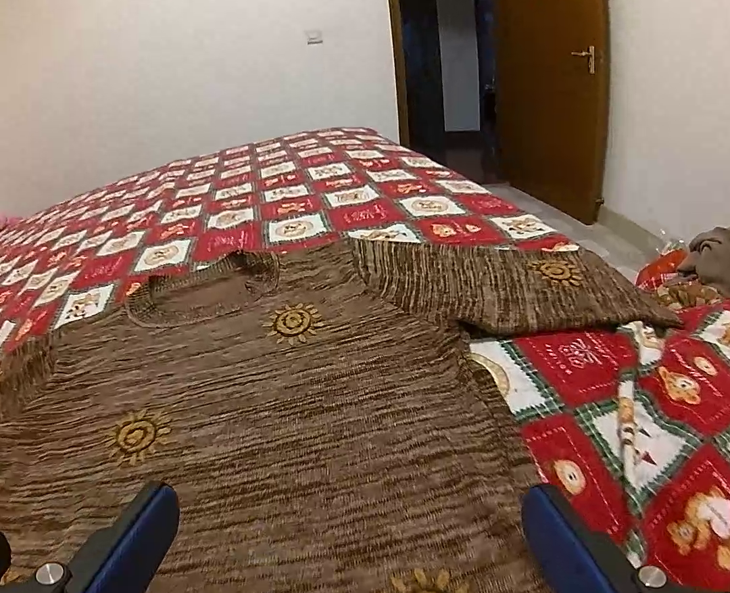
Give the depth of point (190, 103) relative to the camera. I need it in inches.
76 inches

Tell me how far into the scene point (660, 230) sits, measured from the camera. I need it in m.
1.75 meters

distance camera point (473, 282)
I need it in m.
0.40 meters

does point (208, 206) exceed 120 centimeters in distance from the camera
no

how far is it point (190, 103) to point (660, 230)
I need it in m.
2.53 meters

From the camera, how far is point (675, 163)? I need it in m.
1.54 meters

